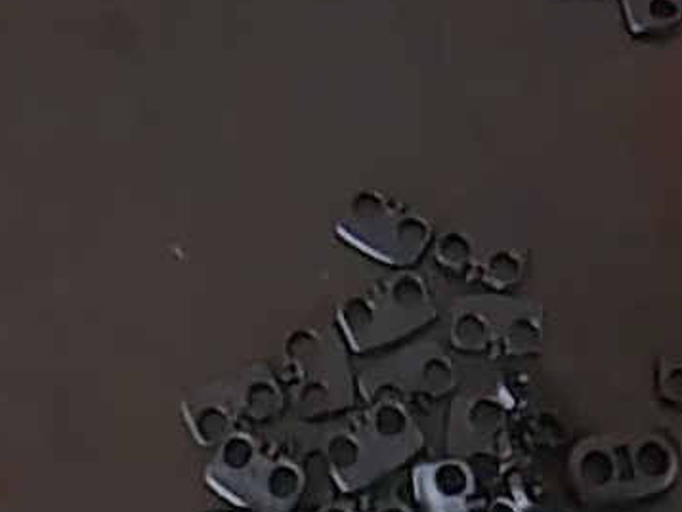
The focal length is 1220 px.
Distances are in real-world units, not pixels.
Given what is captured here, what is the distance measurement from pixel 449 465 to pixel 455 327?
0.090ft

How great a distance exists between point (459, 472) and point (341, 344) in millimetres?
33

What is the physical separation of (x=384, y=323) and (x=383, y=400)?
1.5 centimetres

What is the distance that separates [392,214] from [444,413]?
0.040 m

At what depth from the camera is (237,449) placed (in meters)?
0.222

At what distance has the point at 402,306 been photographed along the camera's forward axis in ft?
0.756

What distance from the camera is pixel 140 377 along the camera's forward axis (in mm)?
254

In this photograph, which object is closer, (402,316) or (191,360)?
(402,316)

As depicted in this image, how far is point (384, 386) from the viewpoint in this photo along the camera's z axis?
0.225 meters

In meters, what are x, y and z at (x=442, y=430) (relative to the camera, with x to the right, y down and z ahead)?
(0.019, 0.032, 0.222)

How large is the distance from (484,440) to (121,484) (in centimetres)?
7.3

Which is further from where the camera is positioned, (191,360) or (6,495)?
(191,360)

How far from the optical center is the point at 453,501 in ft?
0.702

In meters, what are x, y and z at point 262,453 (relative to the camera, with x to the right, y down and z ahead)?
(-0.014, 0.036, 0.220)

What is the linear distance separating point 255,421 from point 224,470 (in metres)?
0.011

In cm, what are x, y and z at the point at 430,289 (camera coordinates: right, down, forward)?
(1.7, 0.6, 23.3)

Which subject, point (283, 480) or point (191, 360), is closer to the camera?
point (283, 480)

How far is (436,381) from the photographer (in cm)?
22.6

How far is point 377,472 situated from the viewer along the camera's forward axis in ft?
0.715

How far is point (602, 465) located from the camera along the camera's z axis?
215 mm

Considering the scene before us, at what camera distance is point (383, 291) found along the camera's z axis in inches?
9.07
